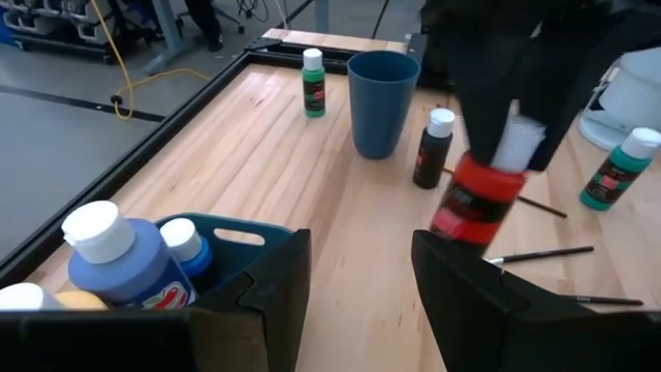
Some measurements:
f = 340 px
If the slim blue bottle near [627, 161] and the white cap near [99, 234] were slid sideways until both sat on one line of sight from the camera, which would block the view of the other, the slim blue bottle near [627, 161] or the white cap near [99, 234]? the white cap
To tow the slim blue bottle near [627, 161] further from the centre of the photo, which side of it should the rope be tied to, left or right? right
With x increasing to the right across the image, is the x-coordinate of the slim blue bottle near [627, 161] greater than that of the white cap near [99, 234]? yes
If you crop this photo a little at a time from the top edge, which of the slim blue bottle near [627, 161] or the white cap near [99, 234] gets cut off first? the slim blue bottle
If the camera focused exactly on the white cap near [99, 234], would the slim blue bottle near [627, 161] be blurred because it lies in front of the focus or behind the focus? behind the focus
